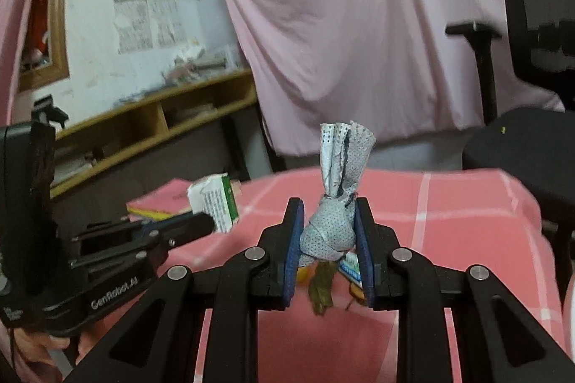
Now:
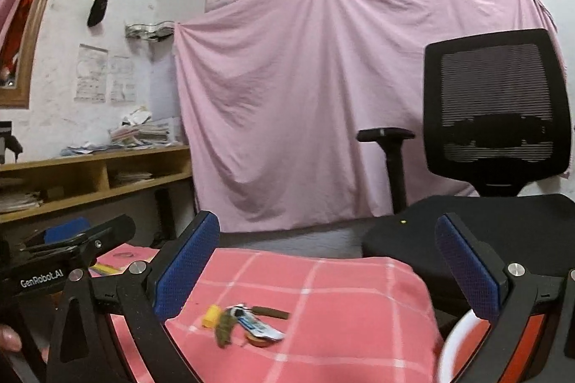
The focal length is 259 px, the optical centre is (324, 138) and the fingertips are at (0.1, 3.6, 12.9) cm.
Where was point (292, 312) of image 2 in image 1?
[411, 246]
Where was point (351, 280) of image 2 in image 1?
[470, 199]
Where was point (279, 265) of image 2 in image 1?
[381, 184]
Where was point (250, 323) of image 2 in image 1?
[354, 269]
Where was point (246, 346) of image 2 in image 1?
[353, 308]
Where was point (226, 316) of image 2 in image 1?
[323, 266]
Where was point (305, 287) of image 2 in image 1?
[420, 210]
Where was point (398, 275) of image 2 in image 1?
[517, 192]
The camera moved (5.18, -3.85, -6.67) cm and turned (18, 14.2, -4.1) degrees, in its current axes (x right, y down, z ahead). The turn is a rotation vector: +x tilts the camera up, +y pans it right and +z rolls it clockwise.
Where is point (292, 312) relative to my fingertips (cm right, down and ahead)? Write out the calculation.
Same point in image 1: (411, 246)
Lens distortion: too large to triangulate
Depth by eye ≈ 23.3 cm
Right of the camera ≈ -3.4 cm
Down from the camera ≈ 19.0 cm
Offset = (right, down, depth) - fingertips = (-3.4, 19.0, 23.3) - (0.1, 3.6, 12.9) = (-3.5, 15.4, 10.4) cm
Would the fingertips close on that exact spot? no
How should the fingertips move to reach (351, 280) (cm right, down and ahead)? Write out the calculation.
Same point in image 1: (470, 199)
Lens distortion: too large to triangulate
Depth by eye ≈ 28.7 cm
Right of the camera ≈ 3.4 cm
Down from the camera ≈ 17.9 cm
Offset = (right, down, depth) - fingertips = (3.4, 17.9, 28.7) - (0.1, 3.6, 12.9) = (3.3, 14.3, 15.8) cm
Would the fingertips close on that exact spot? no
